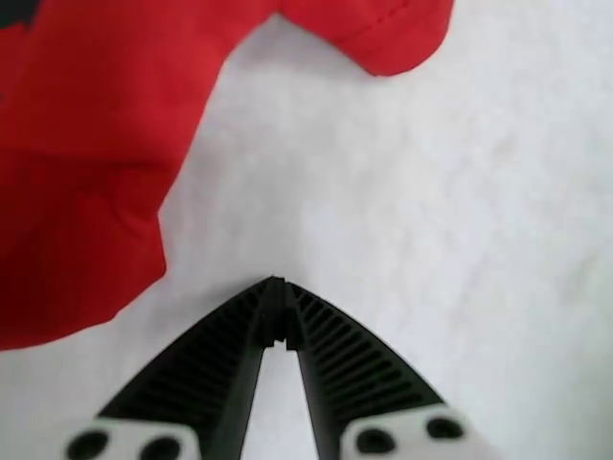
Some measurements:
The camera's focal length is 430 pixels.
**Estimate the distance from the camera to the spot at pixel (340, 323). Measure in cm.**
about 10.8 cm

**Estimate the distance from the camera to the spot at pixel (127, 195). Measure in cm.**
about 10.0 cm

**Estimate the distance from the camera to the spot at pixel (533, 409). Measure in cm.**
about 13.4 cm

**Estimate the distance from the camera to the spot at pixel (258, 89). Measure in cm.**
about 11.4 cm

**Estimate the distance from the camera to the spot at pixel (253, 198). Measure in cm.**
about 11.9 cm

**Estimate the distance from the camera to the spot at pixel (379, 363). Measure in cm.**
about 9.4 cm

